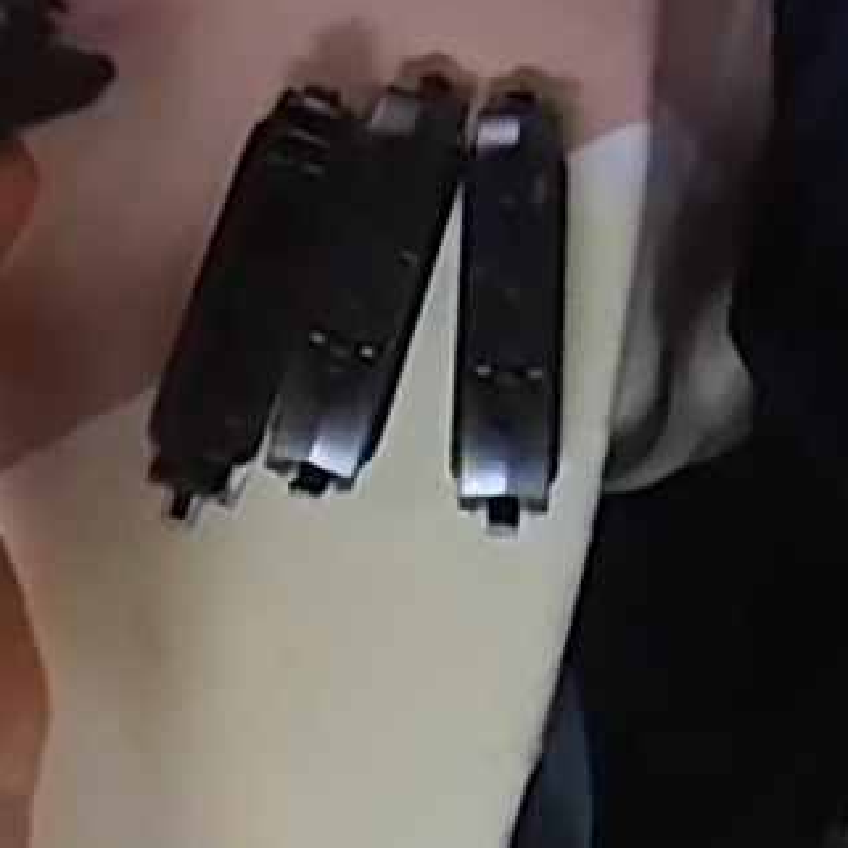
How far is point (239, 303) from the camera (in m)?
0.32
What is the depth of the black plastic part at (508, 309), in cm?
33.0
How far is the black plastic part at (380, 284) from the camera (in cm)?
33.0
